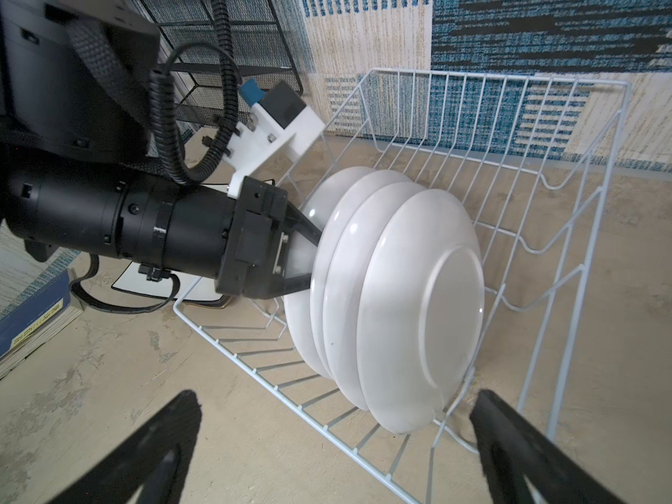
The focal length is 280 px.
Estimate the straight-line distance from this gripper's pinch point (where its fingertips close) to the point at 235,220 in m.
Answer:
0.104

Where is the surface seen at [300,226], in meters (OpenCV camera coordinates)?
(-0.025, -0.017, 0.200)

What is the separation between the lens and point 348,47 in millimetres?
472

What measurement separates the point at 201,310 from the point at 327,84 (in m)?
0.440

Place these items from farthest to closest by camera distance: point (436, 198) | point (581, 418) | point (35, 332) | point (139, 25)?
point (35, 332), point (581, 418), point (436, 198), point (139, 25)

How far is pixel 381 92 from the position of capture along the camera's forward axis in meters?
0.500

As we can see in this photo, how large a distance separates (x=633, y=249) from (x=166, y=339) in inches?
24.39

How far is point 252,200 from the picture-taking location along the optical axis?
0.158 m

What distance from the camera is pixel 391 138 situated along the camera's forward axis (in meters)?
0.557

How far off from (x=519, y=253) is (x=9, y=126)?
1.466ft

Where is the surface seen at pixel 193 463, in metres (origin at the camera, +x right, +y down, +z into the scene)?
(-0.162, 0.225, 0.325)

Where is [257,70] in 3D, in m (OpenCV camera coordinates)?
(-0.147, -0.319, 0.530)

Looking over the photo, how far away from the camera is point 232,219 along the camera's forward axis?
0.541 feet

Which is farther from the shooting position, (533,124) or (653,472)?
(533,124)

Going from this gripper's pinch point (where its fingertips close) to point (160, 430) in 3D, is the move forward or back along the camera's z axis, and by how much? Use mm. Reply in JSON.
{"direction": "back", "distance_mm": 18}

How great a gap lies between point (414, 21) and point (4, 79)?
45.0 centimetres

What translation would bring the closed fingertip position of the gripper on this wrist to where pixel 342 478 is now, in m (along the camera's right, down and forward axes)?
(0.008, 0.162, 0.190)

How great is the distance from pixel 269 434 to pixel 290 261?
219 mm

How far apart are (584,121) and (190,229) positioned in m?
0.517

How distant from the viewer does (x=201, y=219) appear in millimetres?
166

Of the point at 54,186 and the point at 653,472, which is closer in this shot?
the point at 54,186

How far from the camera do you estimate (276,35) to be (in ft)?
1.612

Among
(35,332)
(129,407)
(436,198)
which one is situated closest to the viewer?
(436,198)

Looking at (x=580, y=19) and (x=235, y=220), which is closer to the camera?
(x=235, y=220)

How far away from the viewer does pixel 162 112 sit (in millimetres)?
127

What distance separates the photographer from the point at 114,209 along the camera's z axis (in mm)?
149

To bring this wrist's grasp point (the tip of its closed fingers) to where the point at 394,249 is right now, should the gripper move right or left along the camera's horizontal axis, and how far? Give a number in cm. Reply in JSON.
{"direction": "right", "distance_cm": 4.0}
